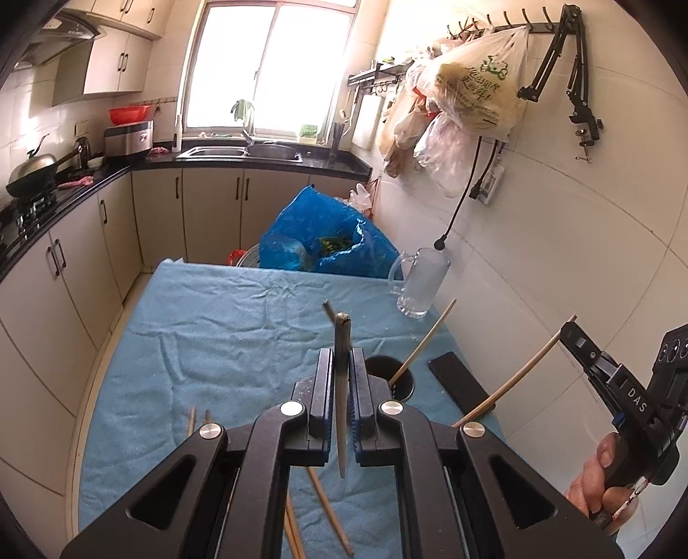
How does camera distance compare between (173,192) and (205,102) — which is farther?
(205,102)

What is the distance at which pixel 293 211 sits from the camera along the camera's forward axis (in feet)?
2.61

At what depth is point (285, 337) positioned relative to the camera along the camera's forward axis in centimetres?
47.7

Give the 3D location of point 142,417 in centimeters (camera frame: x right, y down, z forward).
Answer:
(-29.2, 19.0, 26.9)

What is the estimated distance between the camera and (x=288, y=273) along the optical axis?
0.64 metres

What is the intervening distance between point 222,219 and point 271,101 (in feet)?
3.26

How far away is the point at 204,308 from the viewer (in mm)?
478

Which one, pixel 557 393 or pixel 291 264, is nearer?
pixel 557 393

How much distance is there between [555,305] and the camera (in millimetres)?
413

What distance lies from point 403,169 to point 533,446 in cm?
110.1

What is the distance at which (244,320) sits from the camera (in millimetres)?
481

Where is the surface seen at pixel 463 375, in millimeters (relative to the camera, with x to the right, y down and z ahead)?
(249, 179, 478)

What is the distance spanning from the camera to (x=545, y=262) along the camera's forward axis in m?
0.44

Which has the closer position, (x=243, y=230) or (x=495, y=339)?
(x=495, y=339)

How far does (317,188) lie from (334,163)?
0.863 ft

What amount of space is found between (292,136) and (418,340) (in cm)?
181.3

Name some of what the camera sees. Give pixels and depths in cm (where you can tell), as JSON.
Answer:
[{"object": "blue cloth", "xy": [224, 344], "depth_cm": 42.5}, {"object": "dark cup", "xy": [394, 381]}, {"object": "dark grey chopstick", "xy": [342, 400]}, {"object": "blue bag", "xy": [323, 241], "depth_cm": 92.6}, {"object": "glass mug", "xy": [419, 284]}, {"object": "long pale chopstick", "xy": [515, 379]}]

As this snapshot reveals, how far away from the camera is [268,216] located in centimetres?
146.9
